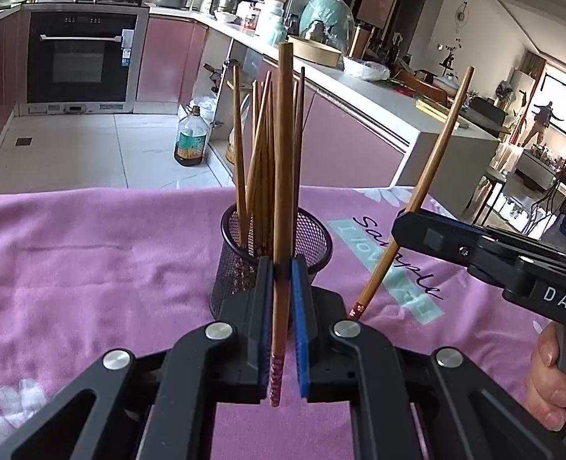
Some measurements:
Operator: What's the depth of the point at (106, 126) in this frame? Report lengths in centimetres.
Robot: Depth: 191.1 cm.
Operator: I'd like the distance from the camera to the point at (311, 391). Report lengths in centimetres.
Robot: The depth is 7.3 cm.
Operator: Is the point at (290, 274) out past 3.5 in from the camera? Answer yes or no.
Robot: Yes
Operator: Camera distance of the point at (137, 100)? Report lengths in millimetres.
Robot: Roughly 2088 mm.
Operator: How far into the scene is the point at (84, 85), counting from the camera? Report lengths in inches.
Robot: About 70.8 in.
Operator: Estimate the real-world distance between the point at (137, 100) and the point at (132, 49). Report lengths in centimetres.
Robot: The distance is about 39.1 cm.
